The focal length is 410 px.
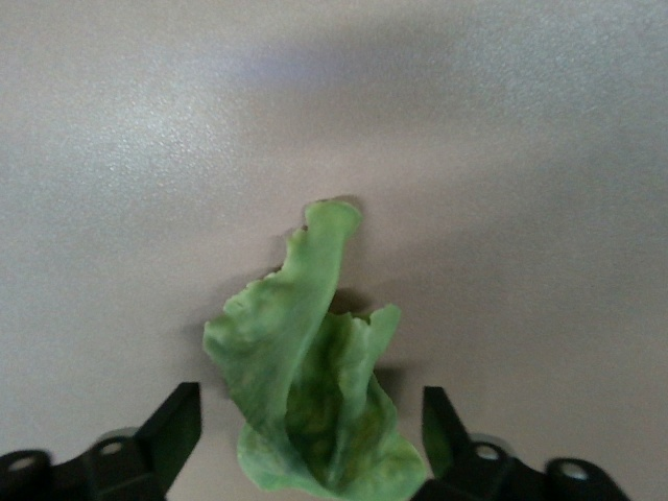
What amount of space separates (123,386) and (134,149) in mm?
95

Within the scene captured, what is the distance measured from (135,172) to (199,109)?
3.1cm

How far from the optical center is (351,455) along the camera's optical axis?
13.7cm

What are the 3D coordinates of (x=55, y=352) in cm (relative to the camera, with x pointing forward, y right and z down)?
(15.6, -11.0, 3.8)

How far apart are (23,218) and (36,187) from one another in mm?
13

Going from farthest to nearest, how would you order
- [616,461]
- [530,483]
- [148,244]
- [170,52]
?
[616,461]
[148,244]
[170,52]
[530,483]

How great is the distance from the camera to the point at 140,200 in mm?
137

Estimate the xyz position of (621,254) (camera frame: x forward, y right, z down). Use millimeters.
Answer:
(145, 103, 0)

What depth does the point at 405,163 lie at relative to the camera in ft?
0.439

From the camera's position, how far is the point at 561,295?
150mm

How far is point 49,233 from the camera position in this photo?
0.462 feet

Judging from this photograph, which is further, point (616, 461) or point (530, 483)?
point (616, 461)

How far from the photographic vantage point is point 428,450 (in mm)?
142

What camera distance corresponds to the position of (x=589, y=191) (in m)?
0.137

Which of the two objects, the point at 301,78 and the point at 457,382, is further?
the point at 457,382

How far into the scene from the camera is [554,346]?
15.7 centimetres

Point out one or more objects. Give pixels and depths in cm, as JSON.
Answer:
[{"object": "lettuce", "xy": [312, 365], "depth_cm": 13.2}]

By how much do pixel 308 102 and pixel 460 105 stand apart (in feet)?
0.159
